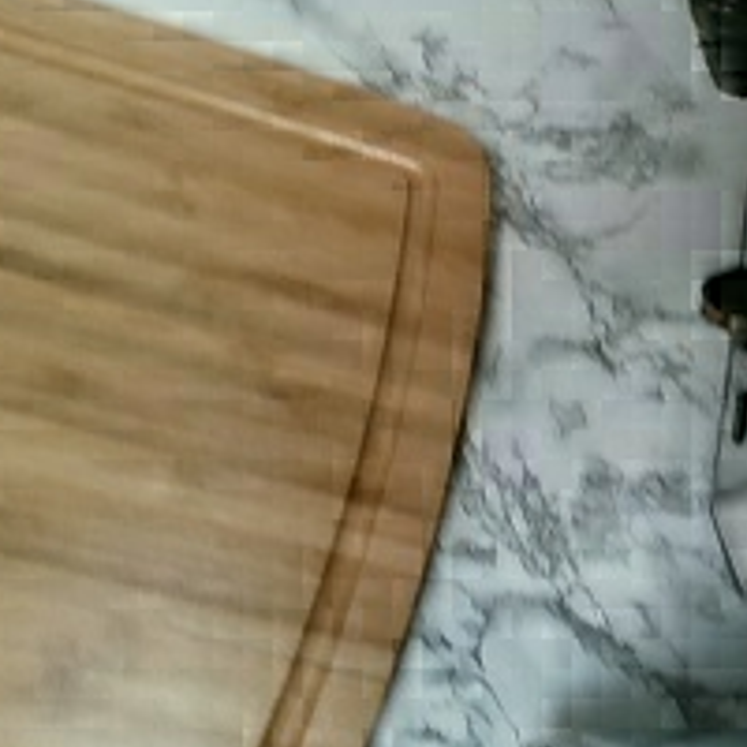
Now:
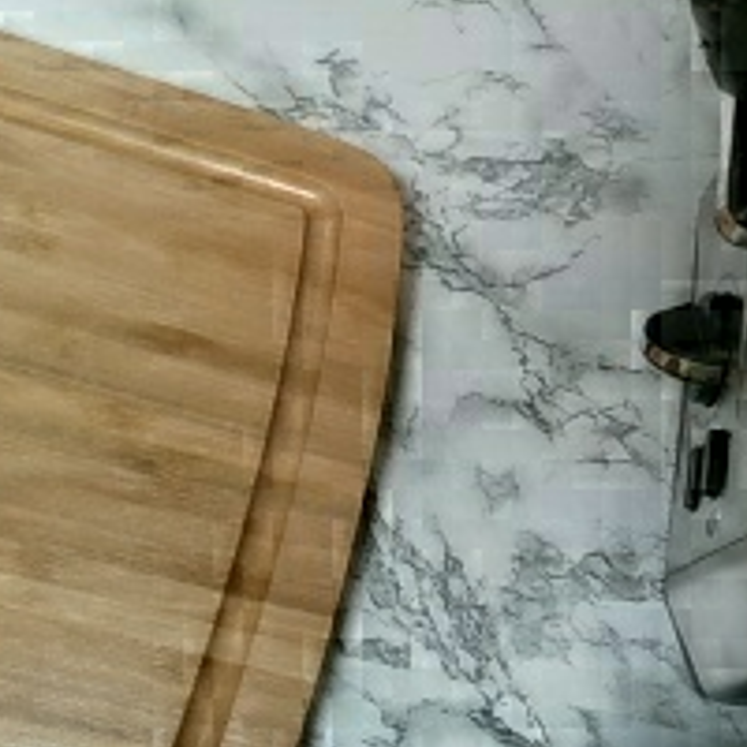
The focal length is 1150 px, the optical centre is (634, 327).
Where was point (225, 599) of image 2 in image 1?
[347, 506]
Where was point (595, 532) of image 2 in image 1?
[652, 457]
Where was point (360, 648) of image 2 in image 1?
[454, 547]
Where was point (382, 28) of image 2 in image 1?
[468, 6]
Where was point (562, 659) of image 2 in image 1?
[621, 561]
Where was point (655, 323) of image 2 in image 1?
[711, 286]
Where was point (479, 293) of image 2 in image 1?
[553, 248]
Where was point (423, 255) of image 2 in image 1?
[505, 215]
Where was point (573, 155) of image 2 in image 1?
[637, 124]
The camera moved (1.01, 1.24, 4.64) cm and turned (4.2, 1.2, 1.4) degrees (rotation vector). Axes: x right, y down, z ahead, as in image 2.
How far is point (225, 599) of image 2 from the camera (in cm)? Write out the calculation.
Same point in image 1: (347, 506)
Lens distortion: small
With the camera's turn undone = (347, 506) rotated by (-4.2, -1.2, -1.4) degrees = (322, 602)
Parallax in x = 322 − 225 = 97 px
Pixels from centre = 322 − 634 = -312 px
Depth = (focal length × move right − pixels from centre × move ahead) / parallax = (1150 × 1.01 − (-312) × 4.64) / 97 = (1161.5 − (-1447.68)) / 97 = 2609.18 / 97 = 26.9 cm
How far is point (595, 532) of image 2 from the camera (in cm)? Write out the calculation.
Same point in image 1: (652, 457)
Lens distortion: small
With the camera's turn undone = (652, 457) rotated by (-4.2, -1.2, -1.4) degrees = (632, 543)
Parallax in x = 632 − 595 = 37 px
Pixels from centre = 632 − 634 = -2 px
Depth = (focal length × move right − pixels from centre × move ahead) / parallax = (1150 × 1.01 − (-2) × 4.64) / 37 = (1161.5 − (-9.28)) / 37 = 1170.78 / 37 = 31.6 cm
